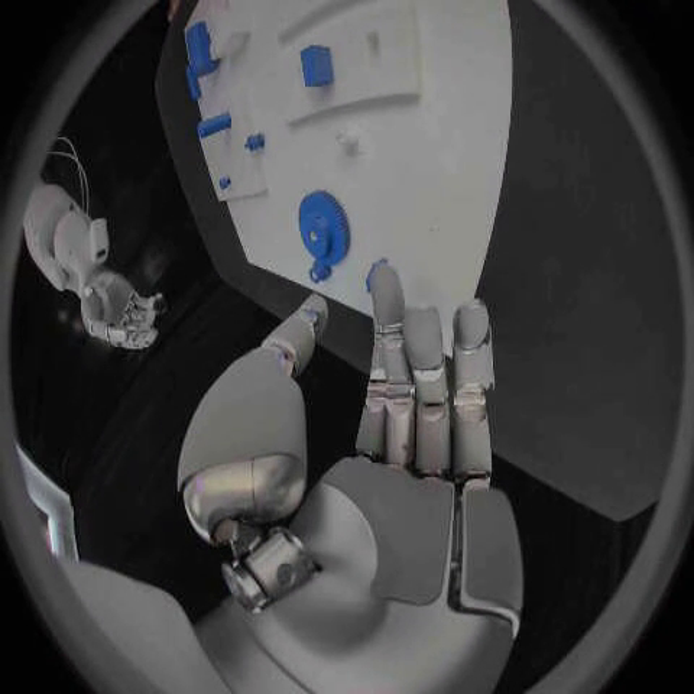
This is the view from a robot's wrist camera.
Prompt: Length of the straight line joining the point at pixel [323, 223] and the surface at [227, 171]? Use a full sentence.
Response: Between the point at pixel [323, 223] and the surface at [227, 171], the distance is 7.2 inches.

Prompt: Which has the larger depth value, the surface at [214, 230] or the point at pixel [323, 223]? Use a full sentence.
Response: Of the pair the surface at [214, 230] and the point at pixel [323, 223], the one farther out is the surface at [214, 230].

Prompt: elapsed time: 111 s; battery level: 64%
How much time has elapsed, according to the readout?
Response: The elapsed time is 111 s.

Prompt: Could you work out the distance between the surface at [496, 375] and the surface at [223, 240]? Use a full sentence.
Response: From the surface at [496, 375] to the surface at [223, 240] it is 22.6 inches.

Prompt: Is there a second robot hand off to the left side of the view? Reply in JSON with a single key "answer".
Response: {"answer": "yes"}

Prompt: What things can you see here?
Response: Two robot hands, a white board, blue parts

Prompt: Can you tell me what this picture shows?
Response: A grey robotic hand reaches toward a white board holding several blue parts, with another robot hand visible to the left against a dark background.

Prompt: Of the surface at [350, 253] and the surface at [223, 240], which has the smaller depth? Use a full sentence.
Response: The nearer to the camera, of the surface at [350, 253] and the surface at [223, 240], is the surface at [350, 253].

